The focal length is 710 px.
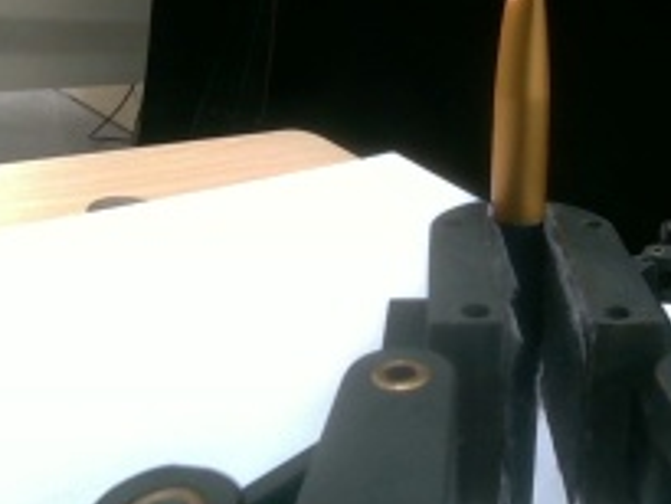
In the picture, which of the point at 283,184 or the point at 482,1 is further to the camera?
the point at 482,1

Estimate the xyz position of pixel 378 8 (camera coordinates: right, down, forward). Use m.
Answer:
(0.093, -0.521, 1.494)

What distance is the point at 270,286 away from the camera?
38.7 cm

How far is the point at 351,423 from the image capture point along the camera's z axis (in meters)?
0.065

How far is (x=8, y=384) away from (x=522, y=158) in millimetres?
244

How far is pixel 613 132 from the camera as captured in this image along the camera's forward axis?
3.941 ft

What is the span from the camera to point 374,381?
2.80 inches

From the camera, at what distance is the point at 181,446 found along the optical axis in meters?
0.276

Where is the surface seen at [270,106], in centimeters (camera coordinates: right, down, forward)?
(-13.8, -32.2, 159.0)

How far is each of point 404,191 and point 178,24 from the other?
982 millimetres

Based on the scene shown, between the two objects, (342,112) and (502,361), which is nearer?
(502,361)

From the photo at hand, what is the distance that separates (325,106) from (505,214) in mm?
1581

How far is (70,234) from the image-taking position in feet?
1.258

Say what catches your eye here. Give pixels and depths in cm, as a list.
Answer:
- brush [518, 73]: 9.3 cm

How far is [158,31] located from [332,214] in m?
1.017

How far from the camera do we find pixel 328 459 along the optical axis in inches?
2.39

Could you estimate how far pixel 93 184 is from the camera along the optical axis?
1.567ft

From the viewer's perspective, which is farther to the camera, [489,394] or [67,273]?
[67,273]
